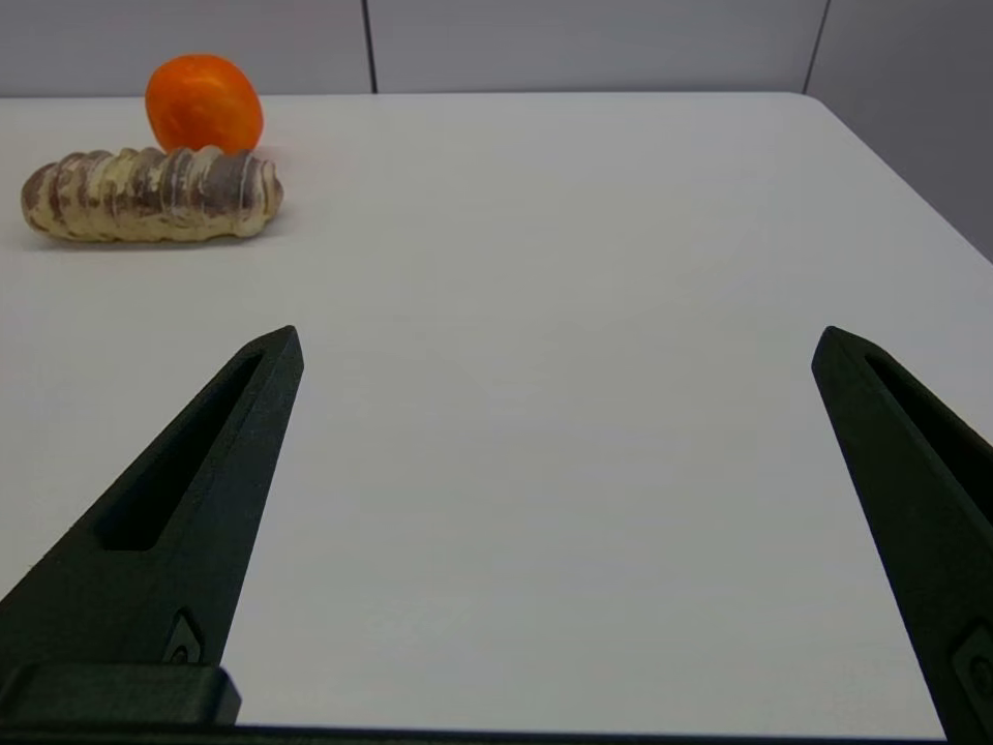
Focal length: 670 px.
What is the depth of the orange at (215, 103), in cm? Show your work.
Actual size ≈ 7.6 cm
Endpoints: (145, 103), (260, 103)
Size in pixels = 260 - 145 = 115 px
Depth = focal length · actual size / size in pixels = 670 · 7.6 / 115 = 44.3 cm
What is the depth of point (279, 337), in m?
0.126
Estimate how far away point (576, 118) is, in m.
0.588
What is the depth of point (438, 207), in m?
0.467
